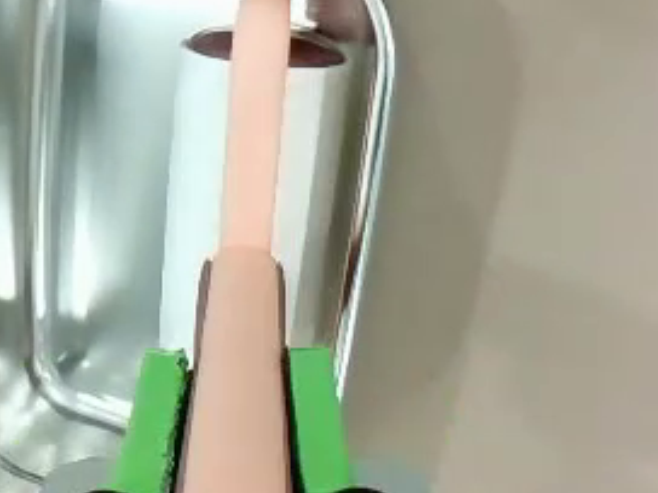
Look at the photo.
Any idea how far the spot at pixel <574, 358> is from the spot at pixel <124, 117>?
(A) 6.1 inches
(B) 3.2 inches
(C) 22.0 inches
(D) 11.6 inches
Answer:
A
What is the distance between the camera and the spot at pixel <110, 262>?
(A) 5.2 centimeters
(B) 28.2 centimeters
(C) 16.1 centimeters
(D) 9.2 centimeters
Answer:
B
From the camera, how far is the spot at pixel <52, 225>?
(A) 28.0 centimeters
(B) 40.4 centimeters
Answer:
A
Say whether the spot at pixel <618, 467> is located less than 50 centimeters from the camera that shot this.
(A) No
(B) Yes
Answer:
B
